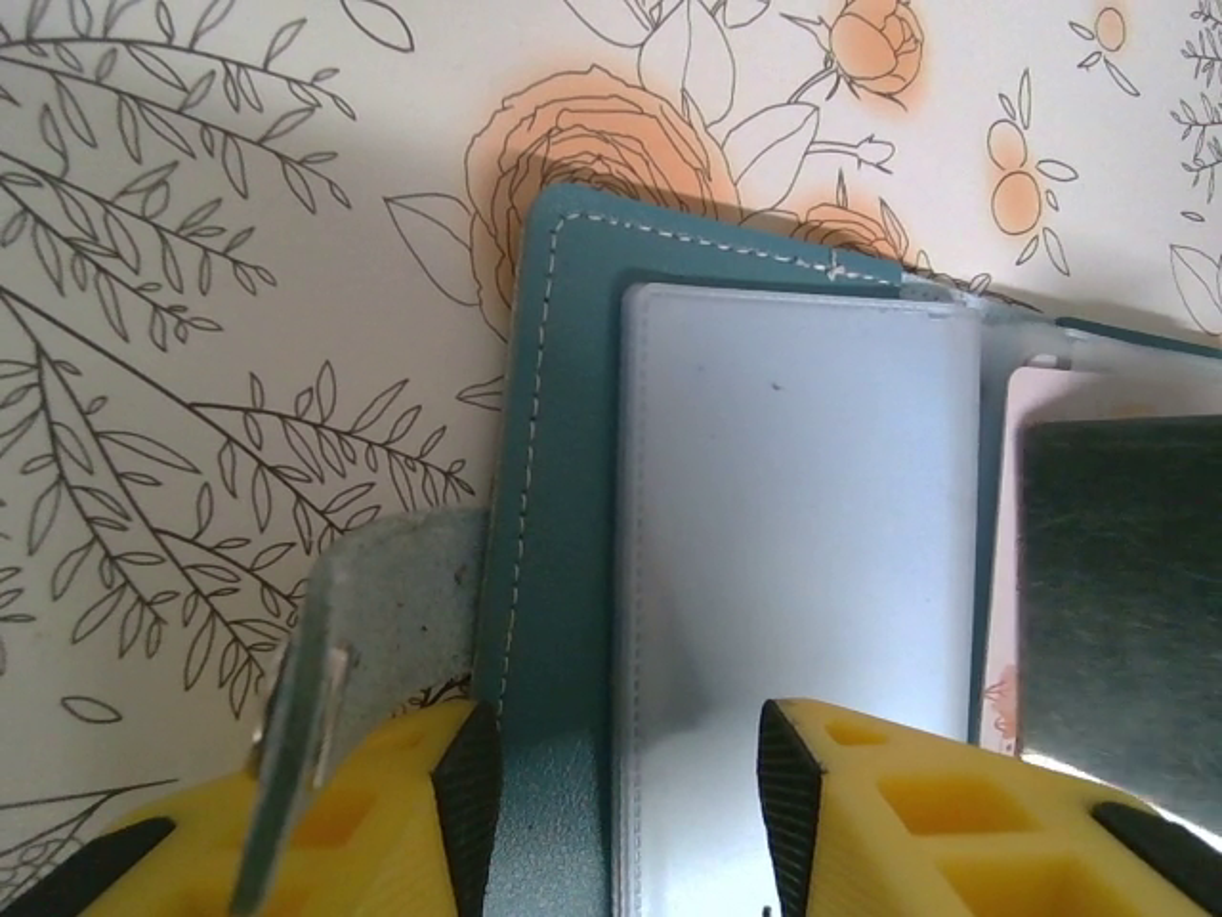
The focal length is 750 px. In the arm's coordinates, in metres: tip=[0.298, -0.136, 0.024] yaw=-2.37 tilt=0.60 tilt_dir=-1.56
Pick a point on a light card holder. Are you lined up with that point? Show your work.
Light card holder: at (558, 480)
Spot straight below the gripper: (630, 730)
Gap right in the picture: about -0.008 m
Gap up in the picture: about 0.032 m
Picture right, in the arm's axes = (cos(yaw), sin(yaw)) = (cos(-2.37), sin(-2.37)) = (-0.717, -0.697)
Picture up, in the arm's axes = (-sin(yaw), cos(yaw)) = (0.697, -0.717)
Move = gap right * picture right + gap up * picture up = -0.008 * (-0.717, -0.697) + 0.032 * (0.697, -0.717) = (0.028, -0.017) m
Goal = tip + move = (0.298, -0.136) + (0.028, -0.017) = (0.326, -0.153) m
Distance to move = sqrt(0.028^2 + (-0.017)^2) = 0.033 m
Lined up (within 0.02 m)? 0.033 >= 0.02, so no
